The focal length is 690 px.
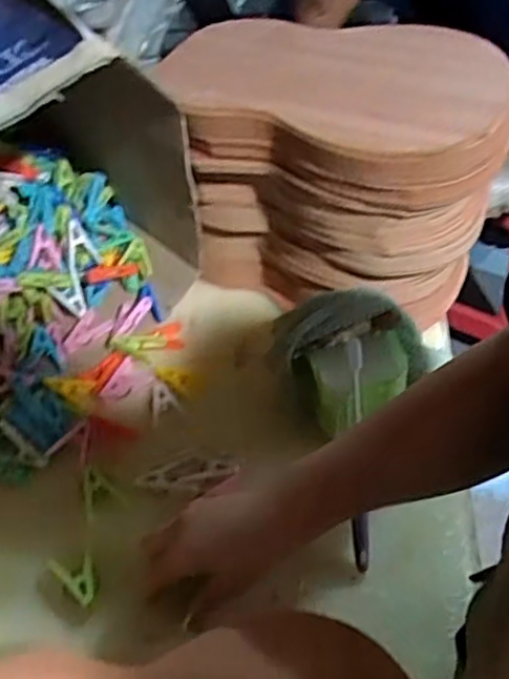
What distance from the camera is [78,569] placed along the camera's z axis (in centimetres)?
55.7

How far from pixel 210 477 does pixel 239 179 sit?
11.23 inches

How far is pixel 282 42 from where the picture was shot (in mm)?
719

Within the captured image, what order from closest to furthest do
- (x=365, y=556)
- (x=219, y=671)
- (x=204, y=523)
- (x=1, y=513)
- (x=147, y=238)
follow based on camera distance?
1. (x=219, y=671)
2. (x=204, y=523)
3. (x=365, y=556)
4. (x=1, y=513)
5. (x=147, y=238)

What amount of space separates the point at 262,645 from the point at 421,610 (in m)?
0.143

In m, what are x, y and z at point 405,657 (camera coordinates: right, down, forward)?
(0.111, 0.233, 0.501)

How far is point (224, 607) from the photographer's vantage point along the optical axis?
51.9 centimetres

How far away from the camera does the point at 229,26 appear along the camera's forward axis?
740 millimetres

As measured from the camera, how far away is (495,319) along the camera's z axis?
1.636 metres

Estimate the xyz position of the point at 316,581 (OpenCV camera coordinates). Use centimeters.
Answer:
(4.9, 19.1, 54.1)

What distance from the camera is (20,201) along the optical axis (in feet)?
2.519

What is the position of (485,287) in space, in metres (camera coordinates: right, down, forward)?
(0.555, -0.125, 1.642)

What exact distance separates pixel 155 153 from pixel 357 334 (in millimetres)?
275

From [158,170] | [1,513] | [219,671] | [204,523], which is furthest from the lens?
[158,170]

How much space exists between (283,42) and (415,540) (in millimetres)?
510

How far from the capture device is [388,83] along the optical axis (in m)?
0.646

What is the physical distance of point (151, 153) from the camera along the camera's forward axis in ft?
2.254

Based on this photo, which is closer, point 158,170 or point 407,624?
point 407,624

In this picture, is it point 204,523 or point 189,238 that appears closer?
point 204,523

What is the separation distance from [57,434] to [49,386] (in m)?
0.059

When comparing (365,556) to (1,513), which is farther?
(1,513)

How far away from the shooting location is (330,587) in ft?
1.765

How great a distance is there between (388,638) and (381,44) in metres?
0.555
